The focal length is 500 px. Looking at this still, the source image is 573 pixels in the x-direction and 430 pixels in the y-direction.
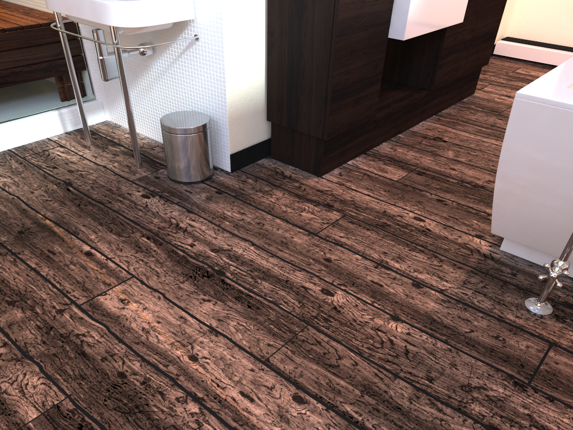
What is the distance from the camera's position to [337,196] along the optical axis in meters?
2.23

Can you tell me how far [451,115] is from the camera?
315 cm

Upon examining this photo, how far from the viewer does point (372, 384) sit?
1.38 metres

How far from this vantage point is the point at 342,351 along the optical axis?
147 cm

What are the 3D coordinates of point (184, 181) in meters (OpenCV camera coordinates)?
(-0.47, -0.25, 2.28)

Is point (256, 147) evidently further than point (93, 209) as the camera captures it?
Yes

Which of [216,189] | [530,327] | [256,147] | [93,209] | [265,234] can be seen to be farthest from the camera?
[256,147]

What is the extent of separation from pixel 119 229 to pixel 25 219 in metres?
0.40

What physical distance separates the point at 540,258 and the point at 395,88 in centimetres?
150

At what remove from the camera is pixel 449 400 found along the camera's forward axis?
1341 millimetres

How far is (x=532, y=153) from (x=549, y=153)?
0.16 ft

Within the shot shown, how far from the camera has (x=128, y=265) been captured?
178 cm

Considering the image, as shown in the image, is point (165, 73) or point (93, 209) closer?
point (93, 209)

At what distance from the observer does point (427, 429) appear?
1.27 m

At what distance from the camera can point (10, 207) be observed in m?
2.08

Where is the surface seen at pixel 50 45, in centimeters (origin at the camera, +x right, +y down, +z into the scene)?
(-120, -97, 253)

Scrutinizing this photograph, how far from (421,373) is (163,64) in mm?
1801

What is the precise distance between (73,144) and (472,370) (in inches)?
87.6

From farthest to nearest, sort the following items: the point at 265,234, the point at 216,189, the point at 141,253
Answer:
the point at 216,189, the point at 265,234, the point at 141,253

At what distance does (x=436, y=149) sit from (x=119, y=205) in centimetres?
166

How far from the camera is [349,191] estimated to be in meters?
2.27

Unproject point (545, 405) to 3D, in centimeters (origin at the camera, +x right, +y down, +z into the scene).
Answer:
(70, 46, 133)

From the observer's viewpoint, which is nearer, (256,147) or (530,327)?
(530,327)
